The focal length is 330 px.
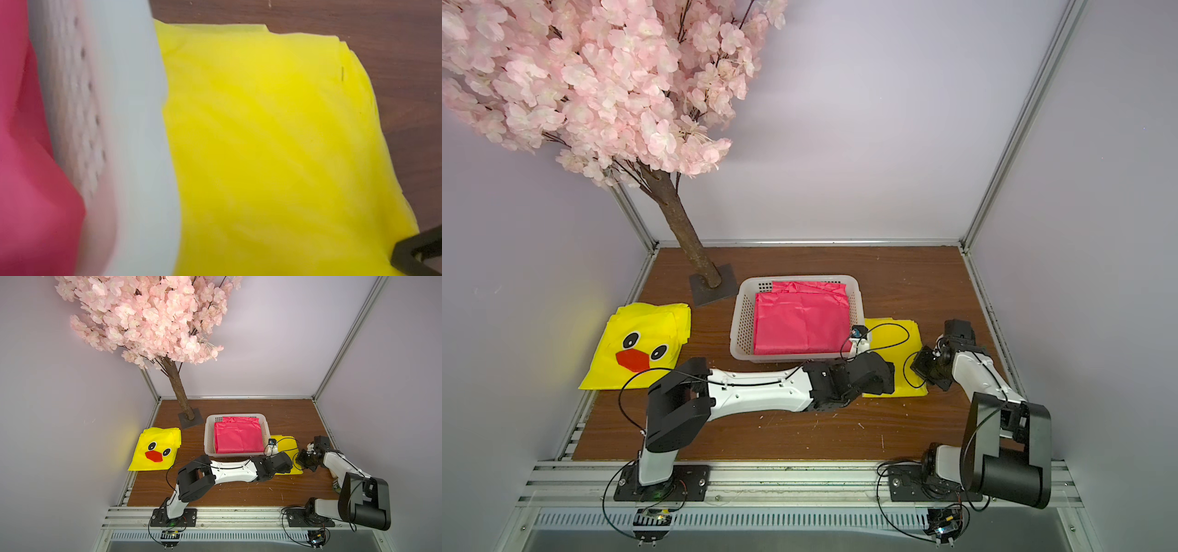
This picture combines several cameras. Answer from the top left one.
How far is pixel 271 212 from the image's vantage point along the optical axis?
0.187m

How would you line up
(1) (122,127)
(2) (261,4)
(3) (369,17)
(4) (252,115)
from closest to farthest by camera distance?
(1) (122,127)
(4) (252,115)
(2) (261,4)
(3) (369,17)

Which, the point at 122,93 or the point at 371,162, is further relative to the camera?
the point at 371,162

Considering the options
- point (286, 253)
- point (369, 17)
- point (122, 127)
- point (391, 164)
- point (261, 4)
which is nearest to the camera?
point (122, 127)

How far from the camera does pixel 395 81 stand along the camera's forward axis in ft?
0.918

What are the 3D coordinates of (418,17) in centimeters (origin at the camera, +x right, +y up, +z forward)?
(20.0, 11.5, 32.4)

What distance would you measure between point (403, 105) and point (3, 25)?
0.875 feet

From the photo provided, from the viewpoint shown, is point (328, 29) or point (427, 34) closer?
point (328, 29)

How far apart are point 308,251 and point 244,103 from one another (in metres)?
0.092

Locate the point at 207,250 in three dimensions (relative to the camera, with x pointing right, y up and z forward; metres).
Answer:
(-0.006, -0.055, 0.172)

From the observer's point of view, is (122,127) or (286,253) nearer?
(122,127)

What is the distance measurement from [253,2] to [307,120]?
10.2 cm

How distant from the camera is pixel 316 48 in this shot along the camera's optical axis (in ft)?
0.804

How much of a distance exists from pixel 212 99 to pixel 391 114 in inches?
6.13

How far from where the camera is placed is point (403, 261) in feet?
0.598

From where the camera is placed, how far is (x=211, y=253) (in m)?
0.172

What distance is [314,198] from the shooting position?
196 mm

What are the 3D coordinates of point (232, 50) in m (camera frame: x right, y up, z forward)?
(0.010, 0.050, 0.224)

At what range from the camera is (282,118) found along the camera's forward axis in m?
0.213

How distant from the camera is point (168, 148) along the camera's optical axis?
9.2 cm

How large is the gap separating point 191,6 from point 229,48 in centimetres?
4.7

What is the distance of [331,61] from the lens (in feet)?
0.801

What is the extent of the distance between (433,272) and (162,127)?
17.0cm
